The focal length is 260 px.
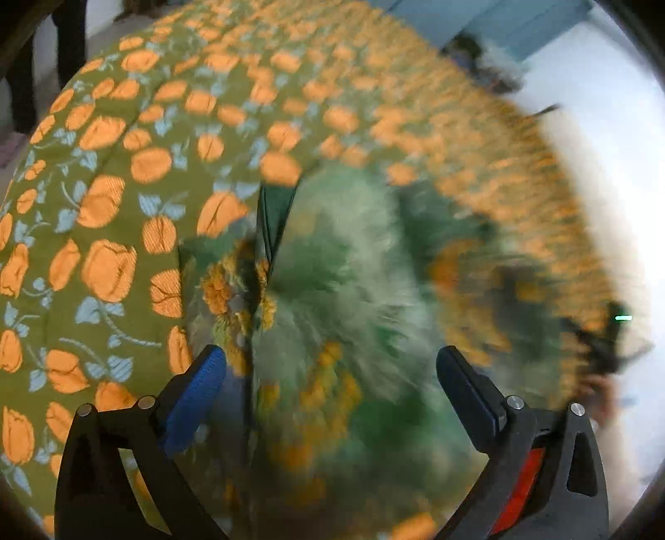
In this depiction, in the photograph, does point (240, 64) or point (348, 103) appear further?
point (348, 103)

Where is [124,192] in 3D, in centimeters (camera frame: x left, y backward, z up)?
(15.5, -14.0, 6.3)

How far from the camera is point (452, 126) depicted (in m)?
0.49

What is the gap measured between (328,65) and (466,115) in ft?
1.87

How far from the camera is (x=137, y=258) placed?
138mm

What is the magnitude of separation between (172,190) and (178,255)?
2.09 inches

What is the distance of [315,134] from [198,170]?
134 millimetres

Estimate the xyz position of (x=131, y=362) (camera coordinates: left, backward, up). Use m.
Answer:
(0.125, -0.119, -0.055)

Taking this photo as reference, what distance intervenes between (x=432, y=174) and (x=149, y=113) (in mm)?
371

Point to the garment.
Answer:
[353, 291]

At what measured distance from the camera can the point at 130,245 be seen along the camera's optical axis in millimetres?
137

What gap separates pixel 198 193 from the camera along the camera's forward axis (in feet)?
0.56

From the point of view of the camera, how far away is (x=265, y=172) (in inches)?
8.02

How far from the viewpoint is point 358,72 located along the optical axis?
0.35 meters

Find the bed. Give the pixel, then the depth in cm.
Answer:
[125,175], 14.2 cm

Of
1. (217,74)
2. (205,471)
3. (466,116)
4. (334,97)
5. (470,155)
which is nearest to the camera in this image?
(205,471)

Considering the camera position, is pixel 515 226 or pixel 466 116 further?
pixel 466 116

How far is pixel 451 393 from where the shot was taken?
8.9 cm

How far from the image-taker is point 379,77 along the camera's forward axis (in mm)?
388
